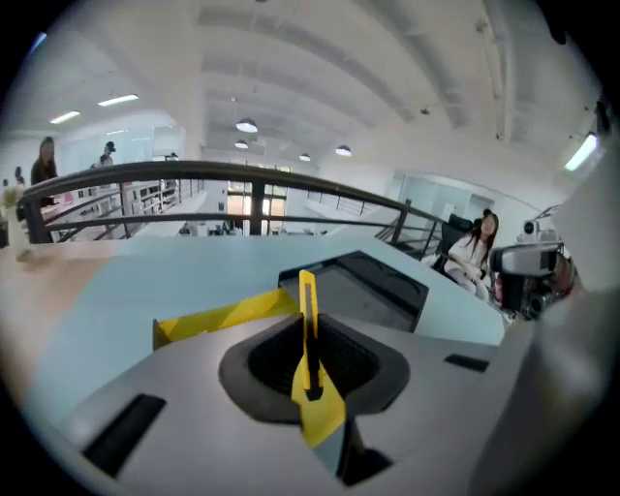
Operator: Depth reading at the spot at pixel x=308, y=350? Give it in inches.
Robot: About 3.7 in
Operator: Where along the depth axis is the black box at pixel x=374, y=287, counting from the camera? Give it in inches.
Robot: About 10.1 in
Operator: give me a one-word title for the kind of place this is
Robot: indoors
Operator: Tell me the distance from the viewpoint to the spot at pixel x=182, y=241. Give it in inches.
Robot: About 15.9 in
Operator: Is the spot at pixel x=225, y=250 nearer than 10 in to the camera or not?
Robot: No
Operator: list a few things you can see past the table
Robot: a dark railing, people, ceiling lights
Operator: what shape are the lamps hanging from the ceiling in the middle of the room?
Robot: rounded domes
